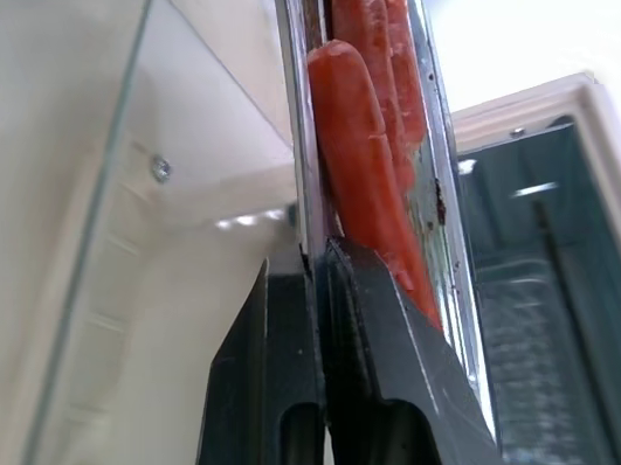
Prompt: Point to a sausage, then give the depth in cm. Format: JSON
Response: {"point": [360, 158], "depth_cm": 10.1}

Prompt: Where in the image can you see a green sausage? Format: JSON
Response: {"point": null}

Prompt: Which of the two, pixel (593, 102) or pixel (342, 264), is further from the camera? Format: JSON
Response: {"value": "pixel (593, 102)"}

